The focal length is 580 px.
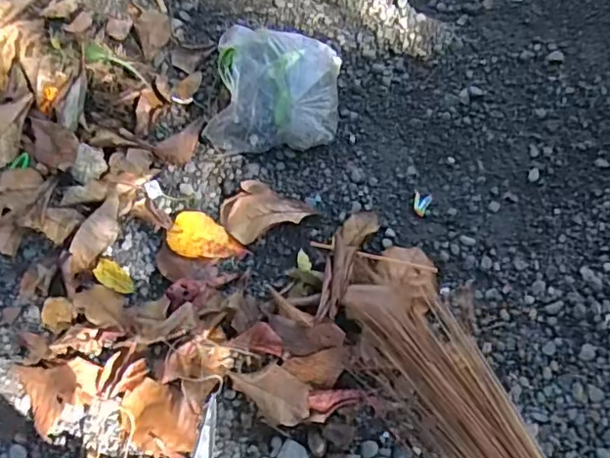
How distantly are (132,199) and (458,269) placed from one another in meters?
0.720

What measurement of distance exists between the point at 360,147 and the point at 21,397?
87.8 centimetres

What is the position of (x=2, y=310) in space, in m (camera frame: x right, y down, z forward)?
(-0.624, 0.168, 1.197)

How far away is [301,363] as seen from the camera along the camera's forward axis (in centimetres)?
109.3

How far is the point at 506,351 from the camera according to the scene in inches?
44.29

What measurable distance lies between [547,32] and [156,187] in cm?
105.1

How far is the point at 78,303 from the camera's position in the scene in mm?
1172

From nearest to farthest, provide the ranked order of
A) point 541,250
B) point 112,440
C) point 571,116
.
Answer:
point 112,440
point 541,250
point 571,116

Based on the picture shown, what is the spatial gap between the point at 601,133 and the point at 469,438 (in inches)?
36.95

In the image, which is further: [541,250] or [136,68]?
[136,68]

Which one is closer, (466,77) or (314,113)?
(314,113)

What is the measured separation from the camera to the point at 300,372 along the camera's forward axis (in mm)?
1092

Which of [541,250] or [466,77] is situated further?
[466,77]

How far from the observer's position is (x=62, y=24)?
1507 mm

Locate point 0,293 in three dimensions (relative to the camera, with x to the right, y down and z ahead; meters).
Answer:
(-0.635, 0.134, 1.211)

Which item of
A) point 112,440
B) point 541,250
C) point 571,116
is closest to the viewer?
point 112,440

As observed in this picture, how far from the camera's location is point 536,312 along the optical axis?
1157mm

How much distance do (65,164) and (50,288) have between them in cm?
28.5

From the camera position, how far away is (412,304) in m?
1.092

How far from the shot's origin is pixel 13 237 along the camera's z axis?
125.2 centimetres

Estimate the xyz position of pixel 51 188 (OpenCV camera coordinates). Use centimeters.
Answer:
(-56.1, -9.0, 128.4)

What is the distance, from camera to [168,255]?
3.981 feet

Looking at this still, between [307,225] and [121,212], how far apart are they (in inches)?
16.02
